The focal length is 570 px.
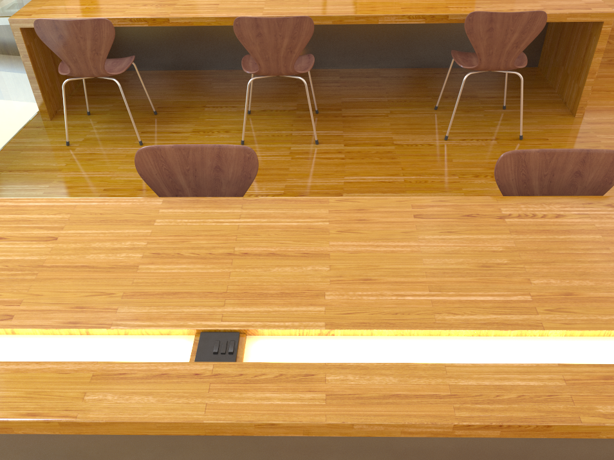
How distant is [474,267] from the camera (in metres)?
1.45

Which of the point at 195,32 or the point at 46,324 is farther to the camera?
the point at 195,32

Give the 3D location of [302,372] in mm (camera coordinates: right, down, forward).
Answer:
(-10, 301, 1211)

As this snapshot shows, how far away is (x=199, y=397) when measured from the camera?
3.82ft

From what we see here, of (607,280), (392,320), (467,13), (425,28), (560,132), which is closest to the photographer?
(392,320)

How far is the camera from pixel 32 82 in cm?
324

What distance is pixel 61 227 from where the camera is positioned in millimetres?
1612

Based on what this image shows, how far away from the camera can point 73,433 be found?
1.16 metres

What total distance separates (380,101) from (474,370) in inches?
101

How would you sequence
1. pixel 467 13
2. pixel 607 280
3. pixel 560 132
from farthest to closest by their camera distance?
pixel 560 132 > pixel 467 13 > pixel 607 280

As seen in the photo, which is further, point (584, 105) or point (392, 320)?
point (584, 105)

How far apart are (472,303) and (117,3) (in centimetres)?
274

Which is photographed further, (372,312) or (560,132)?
(560,132)

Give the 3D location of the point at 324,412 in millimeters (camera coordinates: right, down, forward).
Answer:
(35, 361, 1135)

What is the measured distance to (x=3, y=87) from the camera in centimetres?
313

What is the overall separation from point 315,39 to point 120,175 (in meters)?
1.66

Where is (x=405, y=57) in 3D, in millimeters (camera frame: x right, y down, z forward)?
(665, -1168, 3854)

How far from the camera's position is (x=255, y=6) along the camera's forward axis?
310 centimetres

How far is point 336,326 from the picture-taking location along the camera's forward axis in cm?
131

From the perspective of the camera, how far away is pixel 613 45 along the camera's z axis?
381 cm

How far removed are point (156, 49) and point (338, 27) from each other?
1.24 metres

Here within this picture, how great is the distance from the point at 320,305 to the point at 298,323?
76mm

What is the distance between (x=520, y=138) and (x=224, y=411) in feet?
8.32
